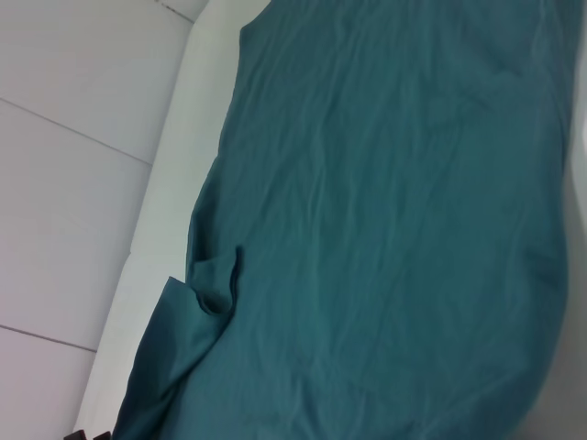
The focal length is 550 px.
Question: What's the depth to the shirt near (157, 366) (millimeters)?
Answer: 631 millimeters.

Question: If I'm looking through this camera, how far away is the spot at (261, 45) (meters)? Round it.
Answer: 0.79 meters.

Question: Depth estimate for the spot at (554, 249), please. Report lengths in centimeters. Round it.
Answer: 31 centimeters.

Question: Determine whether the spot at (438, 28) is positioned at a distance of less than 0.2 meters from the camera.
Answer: No.

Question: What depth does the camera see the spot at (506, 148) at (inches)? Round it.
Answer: 14 inches.

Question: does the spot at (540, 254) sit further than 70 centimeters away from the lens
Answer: No.

